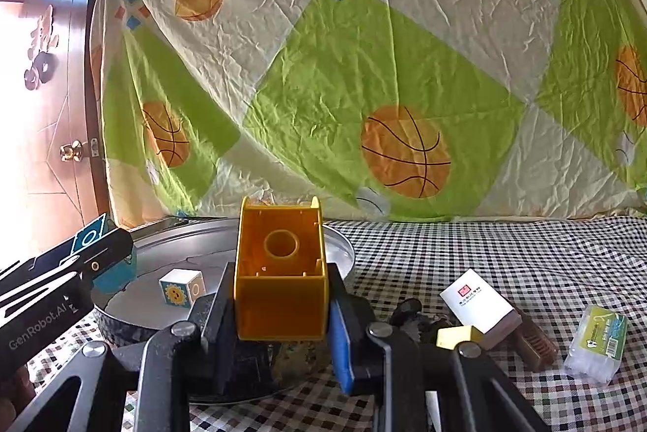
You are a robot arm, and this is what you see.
the yellow block @ x=280, y=297 est. width ... 0.03 m
3D distance between the white box @ x=477, y=304 and the tin @ x=339, y=248 ... 0.15 m
the white box @ x=477, y=304 z-depth ... 0.20 m
nearer the camera, the tin @ x=339, y=248 or the yellow block @ x=280, y=297 ... the yellow block
